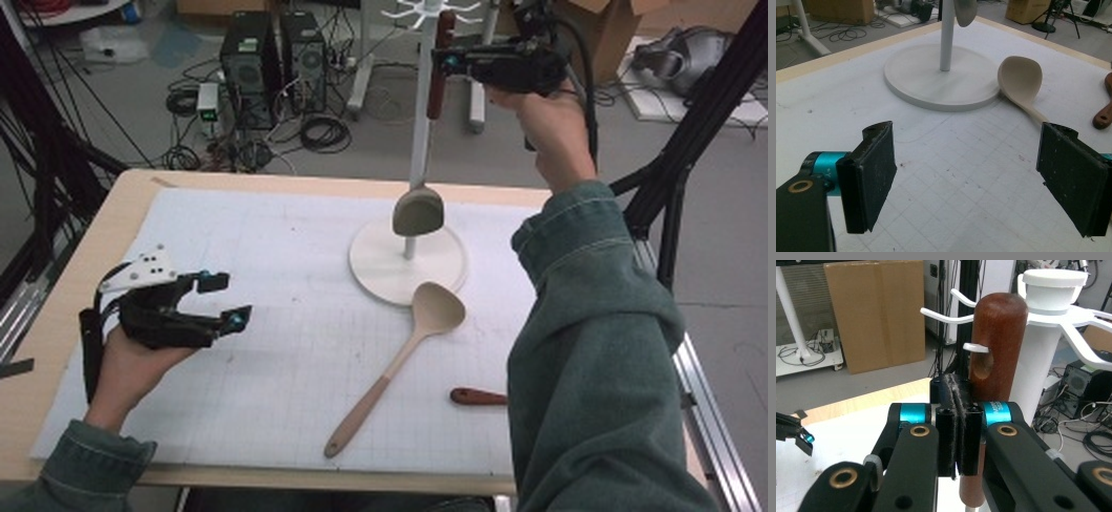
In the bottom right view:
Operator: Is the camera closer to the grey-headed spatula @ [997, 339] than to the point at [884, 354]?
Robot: Yes
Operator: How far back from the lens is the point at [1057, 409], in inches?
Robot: 65.4
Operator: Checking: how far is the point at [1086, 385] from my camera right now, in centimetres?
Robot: 145.1
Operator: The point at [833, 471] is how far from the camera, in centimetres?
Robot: 5.2
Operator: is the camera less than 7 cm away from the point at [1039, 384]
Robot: No
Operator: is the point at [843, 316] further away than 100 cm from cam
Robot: Yes
